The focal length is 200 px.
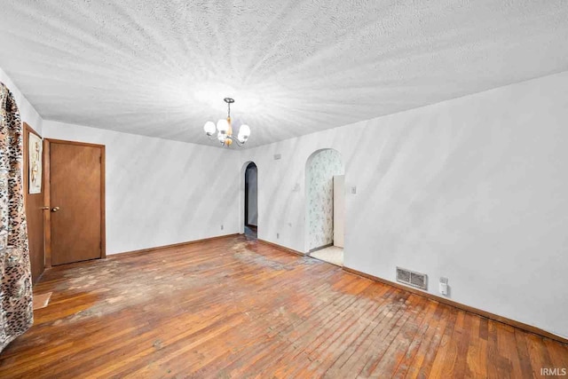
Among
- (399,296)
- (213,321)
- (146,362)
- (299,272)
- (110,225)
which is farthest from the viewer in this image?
(110,225)

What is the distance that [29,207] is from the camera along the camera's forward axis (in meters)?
2.56

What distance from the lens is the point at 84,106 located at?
2.74 metres

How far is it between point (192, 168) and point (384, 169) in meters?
4.19

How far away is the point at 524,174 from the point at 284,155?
139 inches

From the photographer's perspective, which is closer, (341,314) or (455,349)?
(455,349)

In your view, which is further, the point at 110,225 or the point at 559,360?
the point at 110,225

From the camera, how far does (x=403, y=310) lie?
7.64ft

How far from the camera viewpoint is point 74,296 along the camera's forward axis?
252 cm

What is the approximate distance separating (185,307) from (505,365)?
2962 millimetres

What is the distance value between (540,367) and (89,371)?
345cm

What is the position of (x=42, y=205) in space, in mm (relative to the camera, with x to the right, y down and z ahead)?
(-3777, 249, 3186)

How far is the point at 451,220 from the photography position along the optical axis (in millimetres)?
2439

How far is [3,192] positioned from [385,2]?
9.91ft

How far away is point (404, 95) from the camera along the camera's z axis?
2359mm

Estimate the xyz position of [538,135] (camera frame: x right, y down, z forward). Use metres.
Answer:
(2.45, -0.52, 1.96)

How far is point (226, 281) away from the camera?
9.75 ft

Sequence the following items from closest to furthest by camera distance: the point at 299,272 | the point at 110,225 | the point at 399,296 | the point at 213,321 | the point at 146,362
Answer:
the point at 146,362
the point at 213,321
the point at 399,296
the point at 299,272
the point at 110,225

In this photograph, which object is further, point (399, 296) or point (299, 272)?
point (299, 272)

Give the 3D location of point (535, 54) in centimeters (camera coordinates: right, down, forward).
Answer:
(201, -108, 163)

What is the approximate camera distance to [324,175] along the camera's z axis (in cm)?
464

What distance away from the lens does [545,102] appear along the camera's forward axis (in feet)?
6.35

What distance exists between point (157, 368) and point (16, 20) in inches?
100.0
